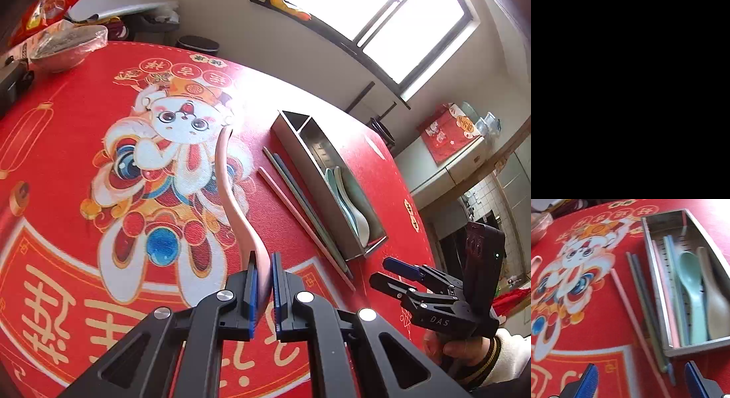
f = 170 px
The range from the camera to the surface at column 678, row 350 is 14 cm.
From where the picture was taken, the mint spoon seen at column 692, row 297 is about 19 cm away.
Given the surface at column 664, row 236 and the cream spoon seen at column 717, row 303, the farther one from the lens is the surface at column 664, row 236.
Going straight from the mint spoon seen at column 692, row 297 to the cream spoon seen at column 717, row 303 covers 3 cm.
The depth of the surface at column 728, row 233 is 28 cm.
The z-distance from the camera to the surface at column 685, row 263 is 23 cm.
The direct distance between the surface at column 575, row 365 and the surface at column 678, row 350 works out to 14 cm.
